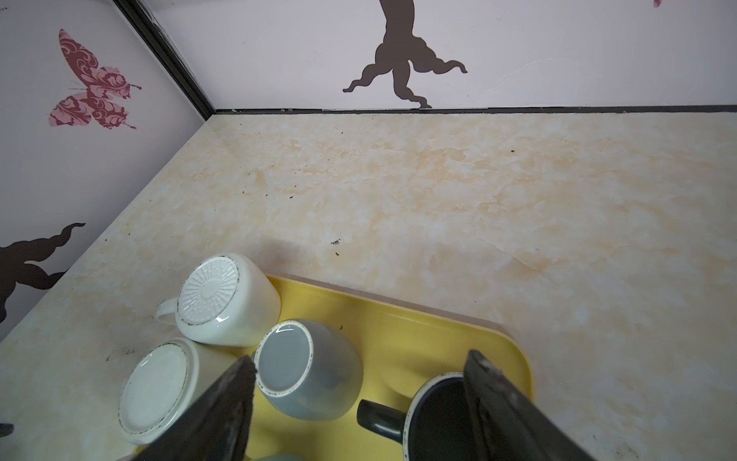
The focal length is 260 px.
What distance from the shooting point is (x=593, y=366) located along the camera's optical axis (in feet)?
0.775

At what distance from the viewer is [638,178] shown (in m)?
0.321

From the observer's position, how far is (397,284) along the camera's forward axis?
326 mm

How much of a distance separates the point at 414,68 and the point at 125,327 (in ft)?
2.087

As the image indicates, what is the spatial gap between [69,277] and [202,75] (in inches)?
20.51

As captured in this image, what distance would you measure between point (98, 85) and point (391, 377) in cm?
78.8

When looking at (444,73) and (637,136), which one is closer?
(637,136)

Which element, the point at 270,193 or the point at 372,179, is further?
the point at 270,193

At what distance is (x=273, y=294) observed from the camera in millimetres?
324

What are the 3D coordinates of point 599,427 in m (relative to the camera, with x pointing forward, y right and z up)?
(0.214, 0.199, -0.159)

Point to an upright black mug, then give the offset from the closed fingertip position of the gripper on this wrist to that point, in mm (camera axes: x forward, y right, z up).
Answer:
[438,410], offset (74, 51, -65)

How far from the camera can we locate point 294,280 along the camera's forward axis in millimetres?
348

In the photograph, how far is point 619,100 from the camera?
410 millimetres

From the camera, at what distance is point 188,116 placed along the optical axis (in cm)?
72.4

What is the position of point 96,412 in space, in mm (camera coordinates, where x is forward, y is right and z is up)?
(333, -339, -230)

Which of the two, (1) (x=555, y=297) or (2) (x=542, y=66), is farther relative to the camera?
(2) (x=542, y=66)

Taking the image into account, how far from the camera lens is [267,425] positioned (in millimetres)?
274

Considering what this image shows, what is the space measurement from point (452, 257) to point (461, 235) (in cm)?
3.4
